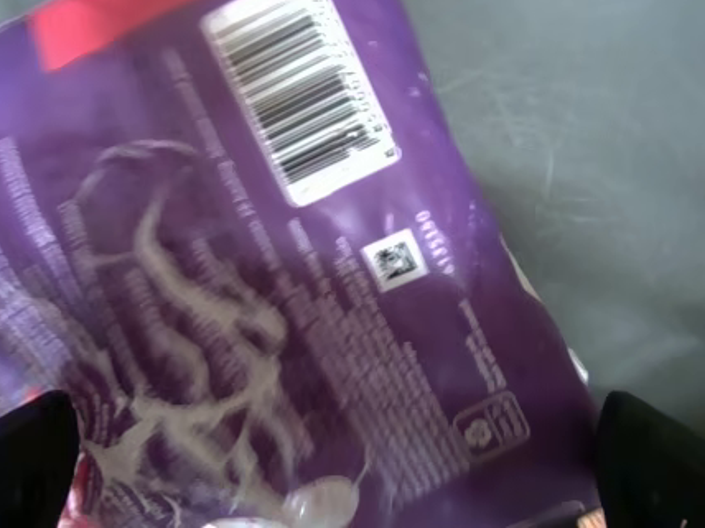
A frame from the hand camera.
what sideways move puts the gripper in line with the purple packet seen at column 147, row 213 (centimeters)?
2.9 centimeters to the left or so.
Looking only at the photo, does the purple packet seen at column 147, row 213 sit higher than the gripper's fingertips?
Yes.
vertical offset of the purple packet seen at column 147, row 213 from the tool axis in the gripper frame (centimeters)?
It's 3.6 centimeters up.
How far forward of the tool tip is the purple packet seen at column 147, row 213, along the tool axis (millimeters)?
Approximately 11 millimeters.
